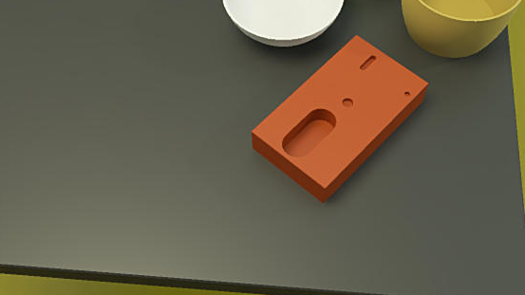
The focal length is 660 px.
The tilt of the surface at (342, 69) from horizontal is 0 degrees.
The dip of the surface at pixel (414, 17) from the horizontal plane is 83 degrees.
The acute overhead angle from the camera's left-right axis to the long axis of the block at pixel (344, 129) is 47 degrees.
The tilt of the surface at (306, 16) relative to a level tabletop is 4 degrees.
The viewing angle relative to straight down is 31 degrees.
